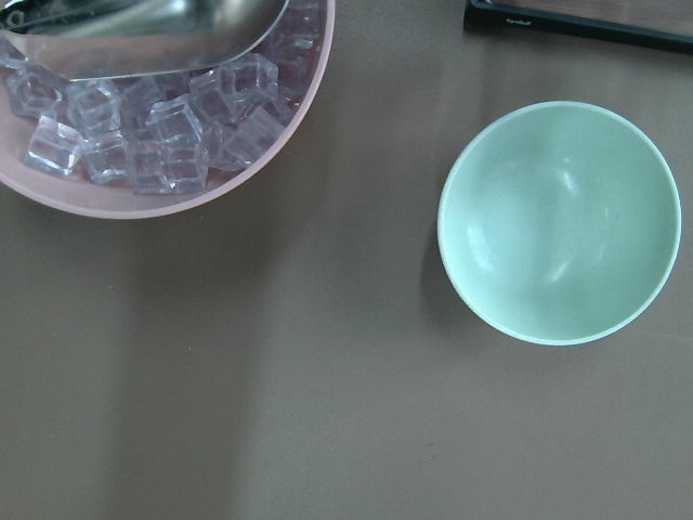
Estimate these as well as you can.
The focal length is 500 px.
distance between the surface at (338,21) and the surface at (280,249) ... 15 cm
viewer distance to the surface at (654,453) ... 34 cm
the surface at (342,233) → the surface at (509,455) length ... 19 cm
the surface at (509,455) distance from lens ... 34 cm
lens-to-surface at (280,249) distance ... 33 cm
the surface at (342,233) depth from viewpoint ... 33 cm
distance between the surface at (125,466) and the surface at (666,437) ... 37 cm
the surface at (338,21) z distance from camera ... 33 cm
